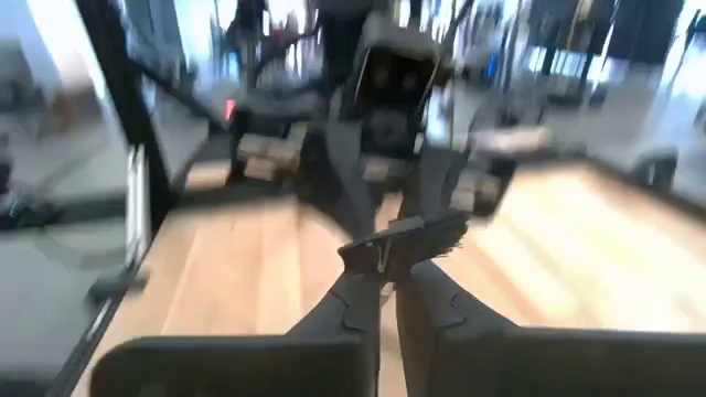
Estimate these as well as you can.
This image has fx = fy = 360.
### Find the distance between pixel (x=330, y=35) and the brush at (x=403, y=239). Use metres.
0.21 m.

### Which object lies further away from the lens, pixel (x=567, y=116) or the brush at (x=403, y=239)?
Pixel (x=567, y=116).

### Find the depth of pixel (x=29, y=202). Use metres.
0.55 m.

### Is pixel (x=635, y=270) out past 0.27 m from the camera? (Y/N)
Y.

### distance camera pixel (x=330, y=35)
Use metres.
0.26 m.

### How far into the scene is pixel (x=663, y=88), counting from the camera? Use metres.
3.80 m.

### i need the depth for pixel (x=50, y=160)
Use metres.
3.33 m.

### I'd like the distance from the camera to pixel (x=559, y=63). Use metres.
3.94 m.

